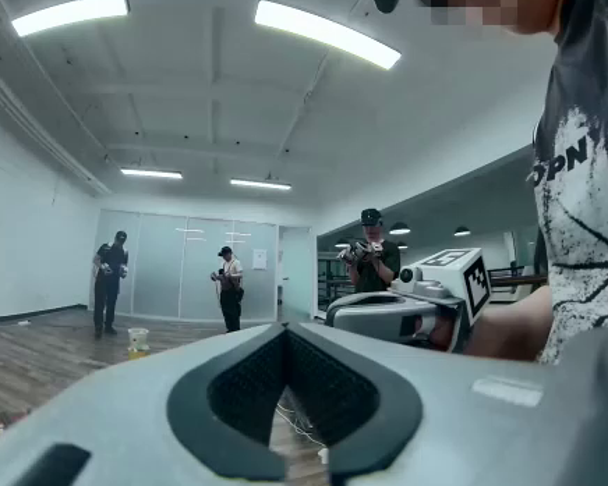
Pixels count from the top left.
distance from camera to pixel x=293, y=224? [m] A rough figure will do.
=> 5.60
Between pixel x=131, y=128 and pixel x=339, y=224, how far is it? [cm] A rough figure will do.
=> 507
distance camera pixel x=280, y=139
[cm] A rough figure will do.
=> 403
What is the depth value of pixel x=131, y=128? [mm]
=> 3067
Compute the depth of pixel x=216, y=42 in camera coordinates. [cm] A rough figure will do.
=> 186
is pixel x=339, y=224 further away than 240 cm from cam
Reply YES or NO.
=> YES
